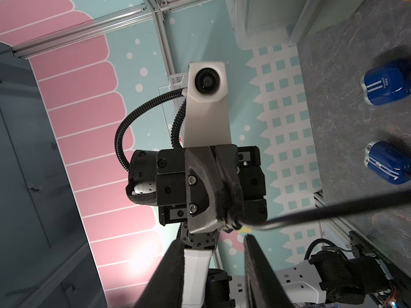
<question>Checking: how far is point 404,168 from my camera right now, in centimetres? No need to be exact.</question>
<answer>29</answer>
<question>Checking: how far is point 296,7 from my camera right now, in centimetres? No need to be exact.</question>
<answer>29</answer>
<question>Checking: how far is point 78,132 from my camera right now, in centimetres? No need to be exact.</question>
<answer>77</answer>
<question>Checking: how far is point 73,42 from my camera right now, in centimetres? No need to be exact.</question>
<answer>70</answer>
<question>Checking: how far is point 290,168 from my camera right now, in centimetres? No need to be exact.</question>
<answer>72</answer>
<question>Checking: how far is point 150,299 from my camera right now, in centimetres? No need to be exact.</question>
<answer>6</answer>
